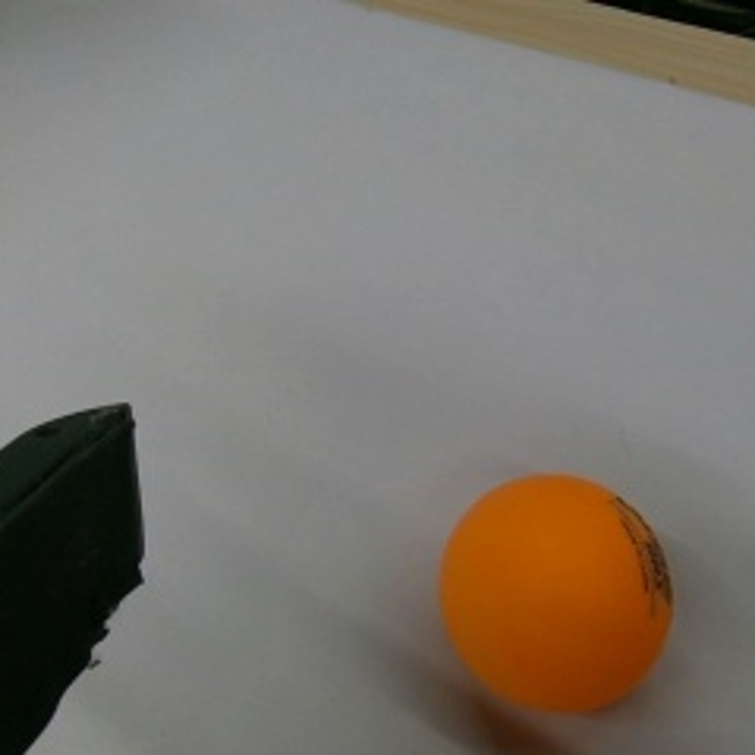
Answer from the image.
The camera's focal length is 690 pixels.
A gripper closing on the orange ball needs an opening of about 3.9 centimetres.
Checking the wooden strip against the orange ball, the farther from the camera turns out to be the wooden strip.
